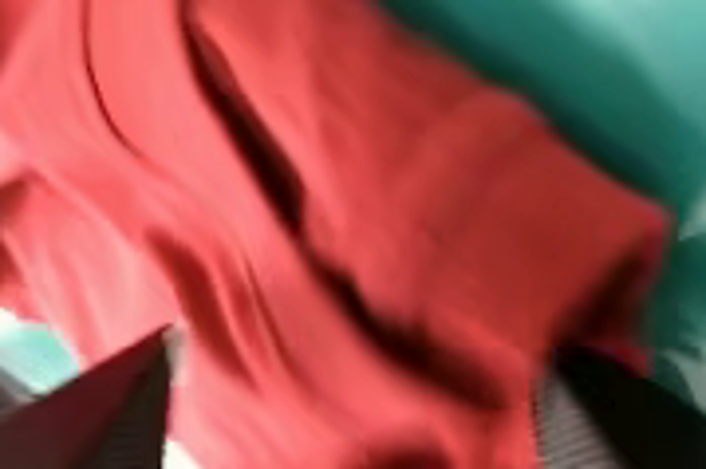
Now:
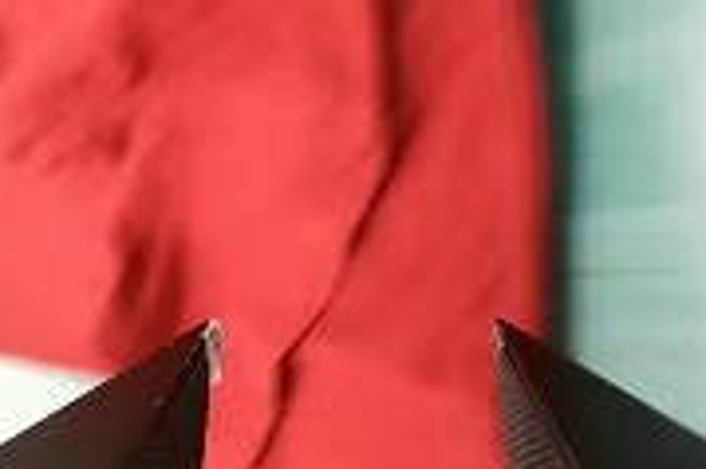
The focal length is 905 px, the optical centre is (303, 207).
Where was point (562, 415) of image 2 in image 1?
on the gripper
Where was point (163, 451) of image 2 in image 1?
on the gripper
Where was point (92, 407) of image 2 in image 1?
on the gripper
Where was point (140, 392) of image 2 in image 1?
on the gripper
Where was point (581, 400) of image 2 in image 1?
on the gripper
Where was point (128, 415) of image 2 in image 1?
on the gripper
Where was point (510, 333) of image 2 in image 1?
on the gripper
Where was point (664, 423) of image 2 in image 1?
on the gripper
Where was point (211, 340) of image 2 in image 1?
on the gripper
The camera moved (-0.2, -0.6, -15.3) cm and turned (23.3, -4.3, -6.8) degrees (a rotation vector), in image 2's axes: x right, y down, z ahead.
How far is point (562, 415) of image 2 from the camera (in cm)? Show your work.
Match in image 1: it moves with the camera, so can't triangulate
Depth by eye ~ 13.2 cm
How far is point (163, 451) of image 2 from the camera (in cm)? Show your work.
Match in image 1: it moves with the camera, so can't triangulate
Depth by eye ~ 12.7 cm
